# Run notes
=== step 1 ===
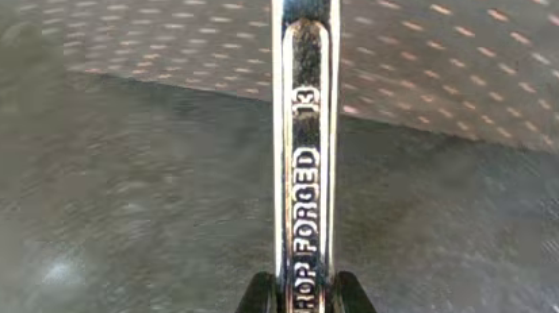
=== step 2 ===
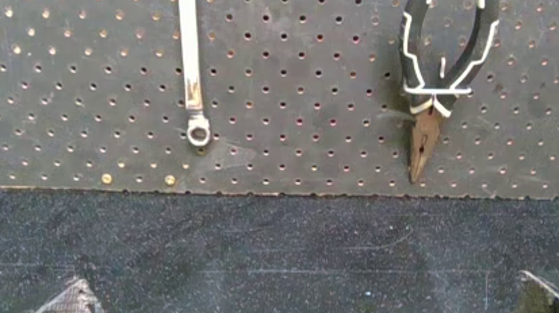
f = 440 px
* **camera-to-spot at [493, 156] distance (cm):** 36.0
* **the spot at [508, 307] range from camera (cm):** 28.3
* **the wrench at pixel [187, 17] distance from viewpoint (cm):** 30.9
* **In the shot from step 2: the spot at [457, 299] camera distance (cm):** 28.7
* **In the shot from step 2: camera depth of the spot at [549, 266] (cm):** 31.0
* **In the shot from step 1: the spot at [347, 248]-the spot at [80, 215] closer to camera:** spot at [347, 248]
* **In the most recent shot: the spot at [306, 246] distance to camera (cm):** 32.8
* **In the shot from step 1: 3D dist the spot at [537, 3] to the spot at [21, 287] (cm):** 40.3
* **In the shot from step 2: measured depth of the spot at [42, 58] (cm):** 32.9
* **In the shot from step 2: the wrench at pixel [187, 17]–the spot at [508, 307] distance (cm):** 29.1
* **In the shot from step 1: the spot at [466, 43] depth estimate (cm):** 22.9
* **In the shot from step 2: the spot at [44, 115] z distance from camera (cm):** 35.0
